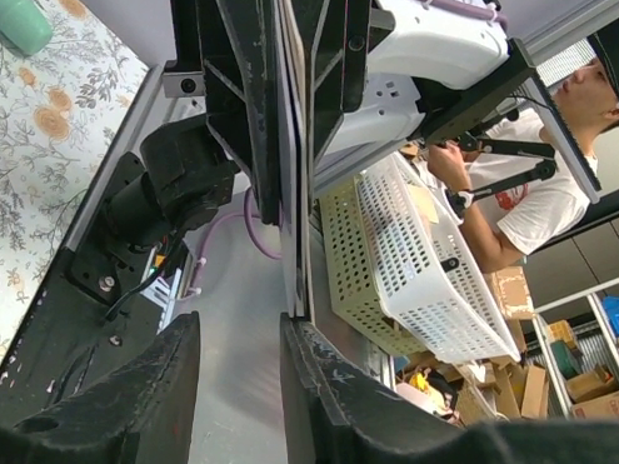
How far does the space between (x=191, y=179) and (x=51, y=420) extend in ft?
1.290

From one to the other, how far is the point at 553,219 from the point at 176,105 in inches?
45.81

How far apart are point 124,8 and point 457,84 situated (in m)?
0.470

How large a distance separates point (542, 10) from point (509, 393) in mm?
3073

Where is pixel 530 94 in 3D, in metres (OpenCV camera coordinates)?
(0.366, -0.229, 0.954)

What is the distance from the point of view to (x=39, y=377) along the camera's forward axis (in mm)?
390

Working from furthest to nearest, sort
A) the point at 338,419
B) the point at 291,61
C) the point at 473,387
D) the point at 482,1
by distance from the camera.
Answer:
the point at 473,387
the point at 482,1
the point at 291,61
the point at 338,419

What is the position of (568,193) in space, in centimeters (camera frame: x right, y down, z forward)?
(68.8, -10.1, 152.8)

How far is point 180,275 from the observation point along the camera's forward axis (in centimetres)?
58.2

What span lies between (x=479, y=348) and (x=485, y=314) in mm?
86

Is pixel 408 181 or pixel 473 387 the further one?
pixel 473 387

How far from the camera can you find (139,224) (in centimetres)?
50.3

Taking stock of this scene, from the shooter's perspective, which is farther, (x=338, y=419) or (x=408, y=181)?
(x=408, y=181)

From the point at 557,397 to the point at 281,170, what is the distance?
13.362 ft

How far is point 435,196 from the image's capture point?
1058mm

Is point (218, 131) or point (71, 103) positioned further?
point (71, 103)

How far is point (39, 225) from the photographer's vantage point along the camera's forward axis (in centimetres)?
45.8

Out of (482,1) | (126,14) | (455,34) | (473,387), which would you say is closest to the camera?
(455,34)

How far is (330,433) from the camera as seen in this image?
0.069 meters

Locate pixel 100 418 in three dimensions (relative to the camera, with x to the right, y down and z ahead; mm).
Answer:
(-29, 26, 71)

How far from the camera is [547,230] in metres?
1.550

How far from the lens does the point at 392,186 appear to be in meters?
0.872

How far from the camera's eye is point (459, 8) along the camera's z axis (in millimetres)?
419
